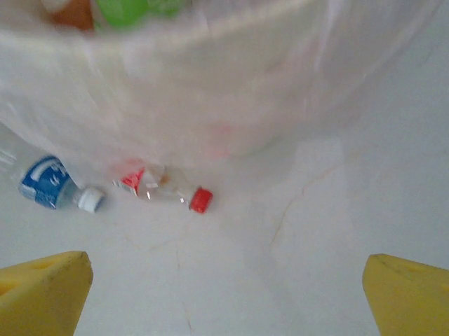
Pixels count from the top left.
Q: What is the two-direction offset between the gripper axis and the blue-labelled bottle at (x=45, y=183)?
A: It's 22.2cm left and 9.7cm down in the gripper's frame.
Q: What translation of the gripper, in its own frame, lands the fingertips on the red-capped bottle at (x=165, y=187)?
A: In the end effector's own frame, reaching the red-capped bottle at (x=165, y=187) takes a move of 8.3cm left, 12.1cm down and 25.5cm forward.
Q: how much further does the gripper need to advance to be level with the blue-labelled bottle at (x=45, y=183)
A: About 22.1cm.
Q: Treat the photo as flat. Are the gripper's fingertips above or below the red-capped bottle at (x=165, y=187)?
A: The gripper's fingertips appear below the red-capped bottle at (x=165, y=187) in the photo.
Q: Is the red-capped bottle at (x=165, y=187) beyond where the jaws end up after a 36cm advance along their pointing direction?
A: no
